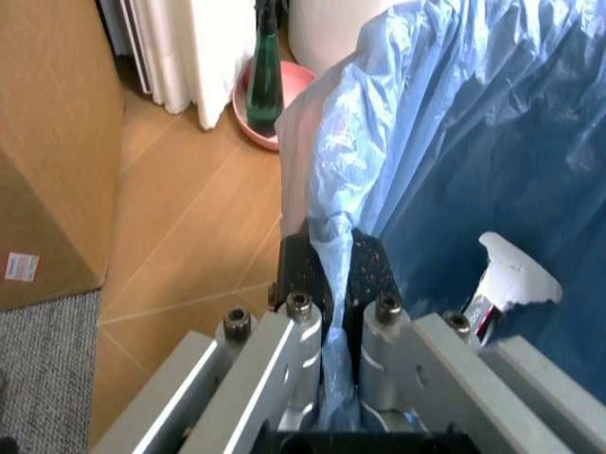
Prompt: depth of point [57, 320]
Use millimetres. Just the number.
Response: 423

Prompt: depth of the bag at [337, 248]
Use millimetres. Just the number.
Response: 98

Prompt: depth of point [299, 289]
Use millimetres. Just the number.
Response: 97

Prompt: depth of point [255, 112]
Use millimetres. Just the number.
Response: 582

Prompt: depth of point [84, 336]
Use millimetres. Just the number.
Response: 422

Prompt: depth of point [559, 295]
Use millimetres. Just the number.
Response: 211

